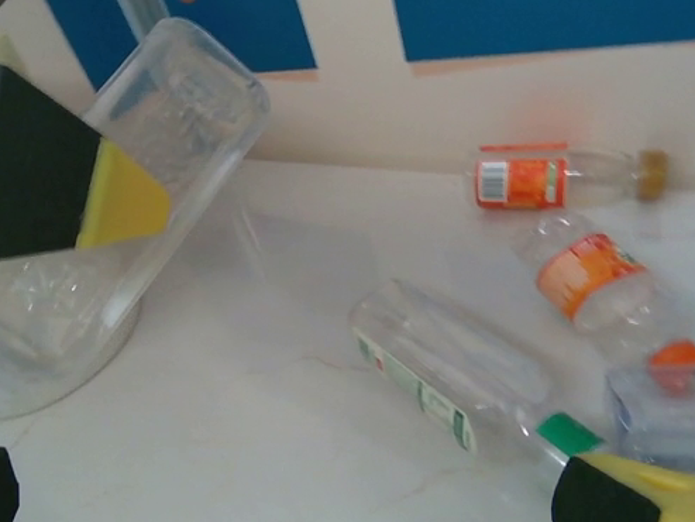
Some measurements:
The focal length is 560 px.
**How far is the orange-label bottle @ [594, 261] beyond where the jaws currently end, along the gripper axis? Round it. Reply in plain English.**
To be level with the orange-label bottle @ [594, 261], the gripper must still advance 27 centimetres.

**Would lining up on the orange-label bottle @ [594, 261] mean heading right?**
Yes

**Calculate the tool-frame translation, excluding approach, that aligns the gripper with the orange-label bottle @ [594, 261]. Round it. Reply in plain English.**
Aligning the claw with the orange-label bottle @ [594, 261] in the gripper's own frame takes 21 centimetres to the right and 8 centimetres down.

